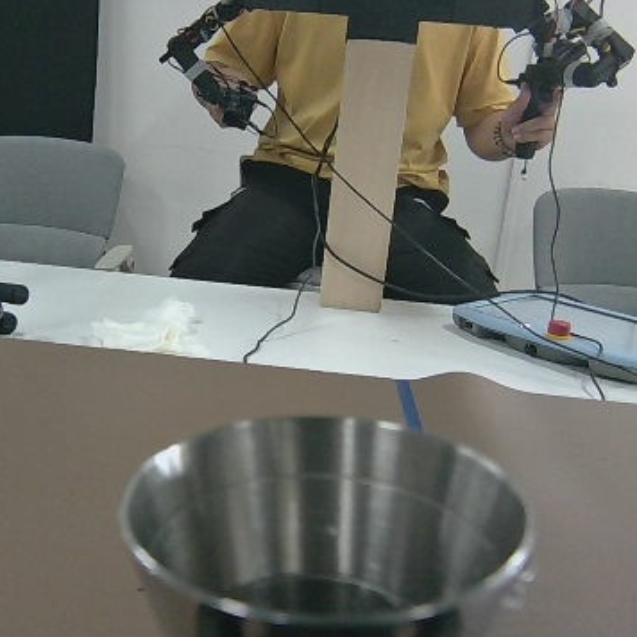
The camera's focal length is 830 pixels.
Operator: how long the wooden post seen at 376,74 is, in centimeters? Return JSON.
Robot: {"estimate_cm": 38.6}
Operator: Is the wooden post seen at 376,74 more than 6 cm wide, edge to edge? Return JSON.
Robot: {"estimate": true}
